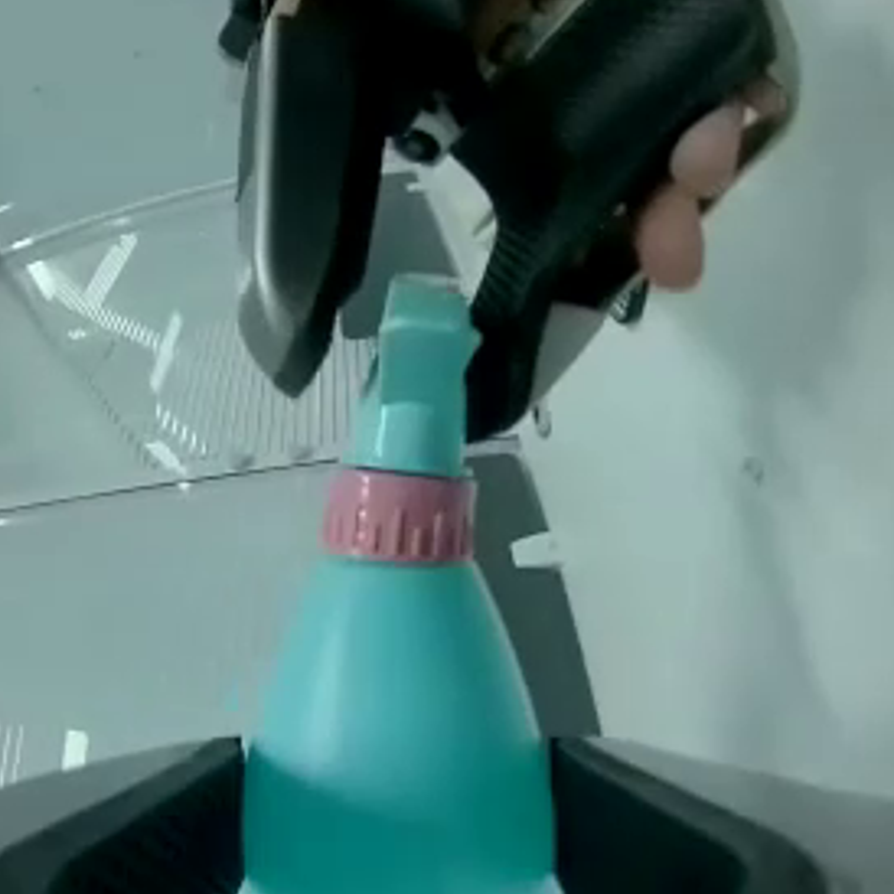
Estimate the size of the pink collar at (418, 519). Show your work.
True span: about 2.5 cm
Endpoints: (323, 509), (472, 525)
Apparent span = sqrt((472 - 323)^2 + (525 - 509)^2) = 150 px
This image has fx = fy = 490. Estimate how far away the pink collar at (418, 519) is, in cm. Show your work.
Distance from the camera = focal length * true span / apparent span = 490 * 2.5 / 150 = 8.2 cm
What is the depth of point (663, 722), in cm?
34.0
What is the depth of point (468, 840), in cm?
6.9
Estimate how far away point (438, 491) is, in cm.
7.9
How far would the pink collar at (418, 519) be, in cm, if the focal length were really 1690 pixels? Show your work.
Distance from the camera = focal length * true span / apparent span = 1690 * 2.5 / 150 = 28.2 cm
